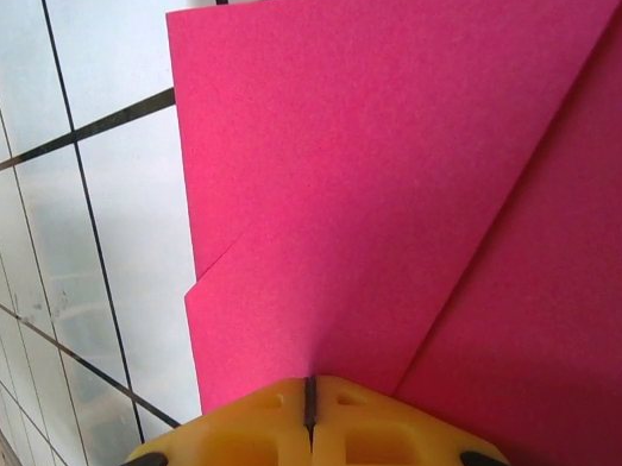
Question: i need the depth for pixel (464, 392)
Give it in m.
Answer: 0.070 m

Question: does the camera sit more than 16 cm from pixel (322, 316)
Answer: no

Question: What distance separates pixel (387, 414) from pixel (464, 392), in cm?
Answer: 1.2 cm

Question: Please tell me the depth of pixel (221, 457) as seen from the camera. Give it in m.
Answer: 0.070 m

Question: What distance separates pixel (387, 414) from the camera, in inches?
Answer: 2.9 in

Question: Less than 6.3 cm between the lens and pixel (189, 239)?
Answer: no

